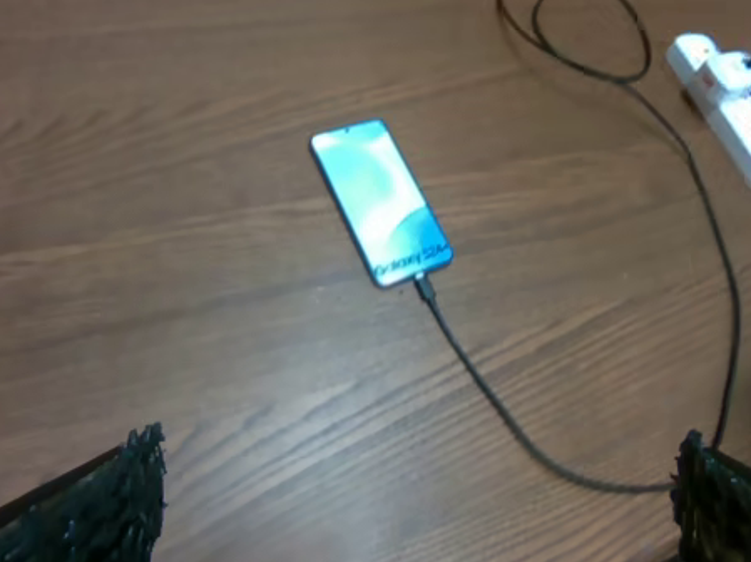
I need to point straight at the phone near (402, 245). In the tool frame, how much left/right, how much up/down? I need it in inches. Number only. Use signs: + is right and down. (-0.8, 4.3)
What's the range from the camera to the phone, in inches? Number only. 18.5
